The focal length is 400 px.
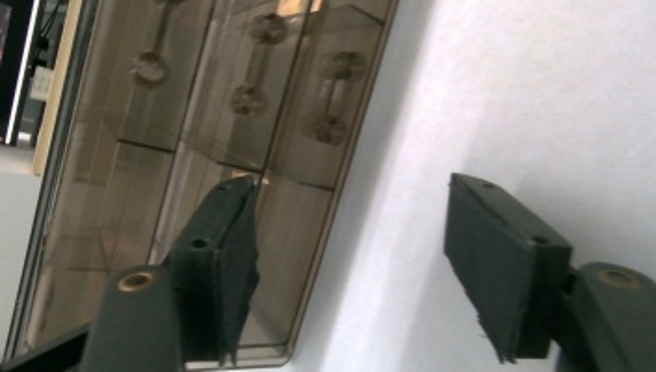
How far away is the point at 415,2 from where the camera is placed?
0.517ft

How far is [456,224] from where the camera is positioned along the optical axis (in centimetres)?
9.4

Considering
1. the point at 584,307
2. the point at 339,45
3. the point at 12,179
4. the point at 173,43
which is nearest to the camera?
the point at 584,307

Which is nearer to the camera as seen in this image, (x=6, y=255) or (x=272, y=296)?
(x=272, y=296)

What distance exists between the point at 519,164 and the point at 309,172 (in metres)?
0.077

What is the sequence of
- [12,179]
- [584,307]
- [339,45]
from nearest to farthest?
[584,307], [339,45], [12,179]

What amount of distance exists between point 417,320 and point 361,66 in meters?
0.097

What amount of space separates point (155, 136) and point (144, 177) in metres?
0.014

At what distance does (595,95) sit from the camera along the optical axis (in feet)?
0.335

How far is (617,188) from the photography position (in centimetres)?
9.5

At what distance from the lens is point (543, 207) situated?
0.108 m

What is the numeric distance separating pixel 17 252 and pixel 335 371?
1.463m

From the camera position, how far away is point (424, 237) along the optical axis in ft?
0.447

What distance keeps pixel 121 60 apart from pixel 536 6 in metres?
0.123

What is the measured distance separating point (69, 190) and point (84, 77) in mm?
34

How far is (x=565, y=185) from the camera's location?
10.4cm

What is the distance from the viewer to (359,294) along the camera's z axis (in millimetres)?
156

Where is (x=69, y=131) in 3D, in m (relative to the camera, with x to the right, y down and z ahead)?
(-0.076, -0.016, 0.115)

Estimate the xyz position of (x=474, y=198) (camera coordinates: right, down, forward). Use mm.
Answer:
(31, 3, 88)

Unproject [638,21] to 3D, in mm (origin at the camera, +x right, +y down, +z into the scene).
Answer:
(73, -39, 98)

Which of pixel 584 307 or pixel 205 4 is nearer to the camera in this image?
pixel 584 307

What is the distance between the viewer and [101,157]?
121 millimetres

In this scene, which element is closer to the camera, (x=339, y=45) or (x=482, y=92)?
(x=482, y=92)
